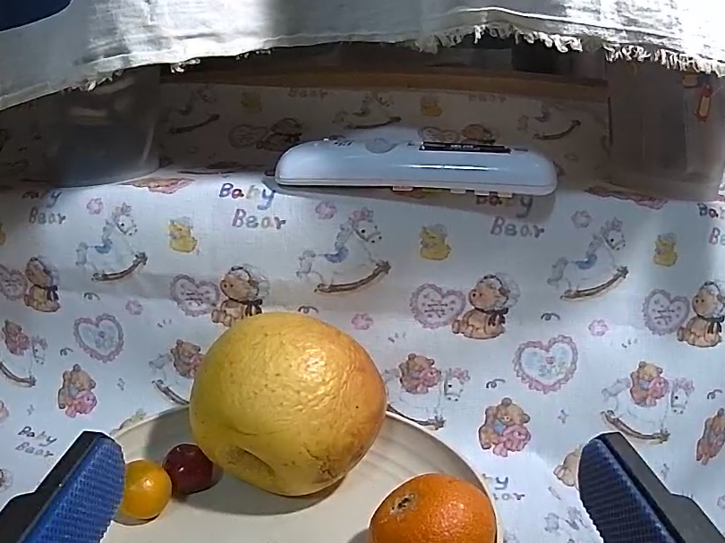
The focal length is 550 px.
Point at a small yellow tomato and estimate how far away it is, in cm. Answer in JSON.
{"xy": [145, 490], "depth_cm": 22.6}
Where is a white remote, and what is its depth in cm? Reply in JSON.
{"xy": [418, 164], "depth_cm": 26.0}
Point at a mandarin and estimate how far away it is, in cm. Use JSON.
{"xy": [431, 533], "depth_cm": 18.3}
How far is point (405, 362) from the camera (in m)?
0.30
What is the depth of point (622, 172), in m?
0.30
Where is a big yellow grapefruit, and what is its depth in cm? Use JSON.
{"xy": [288, 401], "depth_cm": 21.9}
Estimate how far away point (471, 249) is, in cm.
27.7
